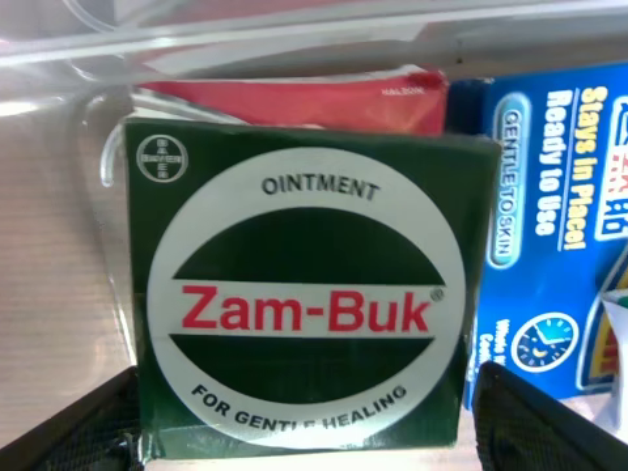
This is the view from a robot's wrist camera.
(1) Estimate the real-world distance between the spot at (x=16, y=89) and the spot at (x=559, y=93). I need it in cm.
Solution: approximately 15.1 cm
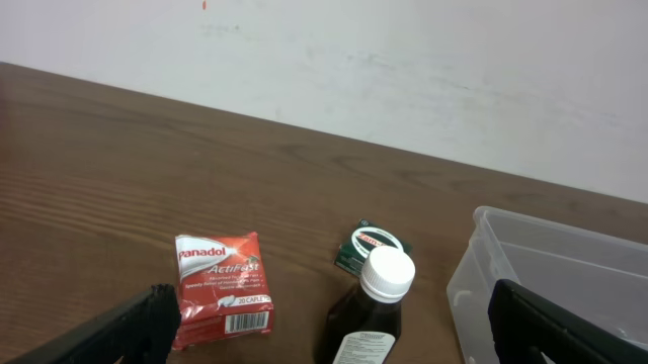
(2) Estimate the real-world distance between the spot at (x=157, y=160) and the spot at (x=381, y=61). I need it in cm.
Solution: approximately 37.5 cm
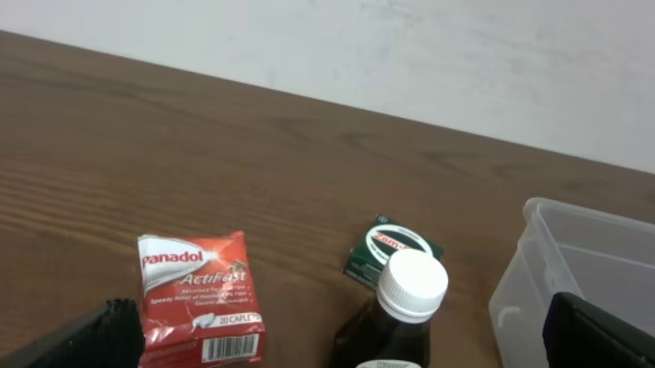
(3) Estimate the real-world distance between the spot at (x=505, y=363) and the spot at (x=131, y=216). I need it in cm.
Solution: approximately 30.4 cm
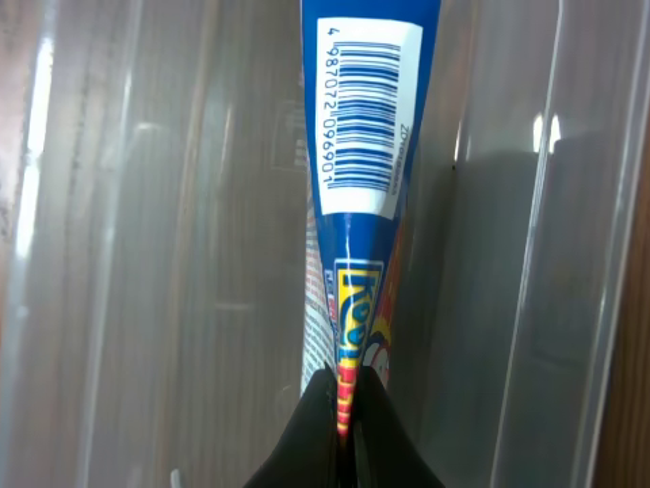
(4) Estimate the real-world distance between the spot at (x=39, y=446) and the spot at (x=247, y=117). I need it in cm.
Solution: approximately 16.7 cm
